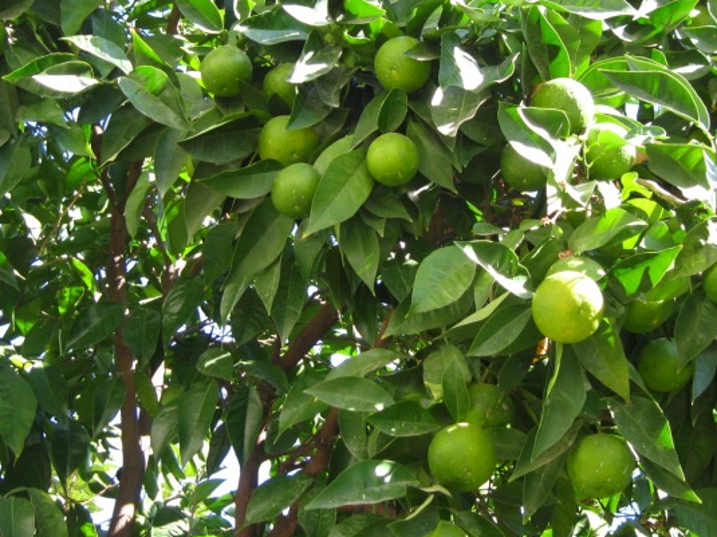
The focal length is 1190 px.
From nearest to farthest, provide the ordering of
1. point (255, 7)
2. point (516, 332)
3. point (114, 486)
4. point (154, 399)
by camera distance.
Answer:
point (516, 332)
point (255, 7)
point (154, 399)
point (114, 486)

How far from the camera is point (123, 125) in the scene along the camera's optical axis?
2.15 m

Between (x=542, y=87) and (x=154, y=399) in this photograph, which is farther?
(x=154, y=399)

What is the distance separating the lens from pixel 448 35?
1.82m

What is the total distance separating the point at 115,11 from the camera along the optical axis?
3136 millimetres

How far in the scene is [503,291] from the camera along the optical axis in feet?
5.67

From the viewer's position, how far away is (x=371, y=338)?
2255 millimetres

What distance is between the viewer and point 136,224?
81.3 inches

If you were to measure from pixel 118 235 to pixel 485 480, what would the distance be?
1.35 metres

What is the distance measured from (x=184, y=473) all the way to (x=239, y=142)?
1.48 metres

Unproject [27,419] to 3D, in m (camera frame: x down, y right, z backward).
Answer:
(0.28, -0.61, -2.26)

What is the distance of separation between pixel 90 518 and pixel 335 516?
1.39 meters

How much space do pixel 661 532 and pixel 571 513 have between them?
0.71 ft

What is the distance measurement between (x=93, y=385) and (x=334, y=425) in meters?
0.60

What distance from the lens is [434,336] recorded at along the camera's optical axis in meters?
2.02

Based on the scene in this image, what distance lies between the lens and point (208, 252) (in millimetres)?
2124

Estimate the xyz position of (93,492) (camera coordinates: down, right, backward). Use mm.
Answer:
(604, -716, -3300)

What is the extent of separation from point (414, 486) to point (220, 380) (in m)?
0.69

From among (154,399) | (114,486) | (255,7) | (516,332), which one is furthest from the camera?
(114,486)

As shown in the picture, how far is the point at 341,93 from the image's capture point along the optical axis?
6.55 feet

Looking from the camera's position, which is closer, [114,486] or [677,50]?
[677,50]

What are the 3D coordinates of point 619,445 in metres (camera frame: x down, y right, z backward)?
(0.25, 0.37, -1.68)
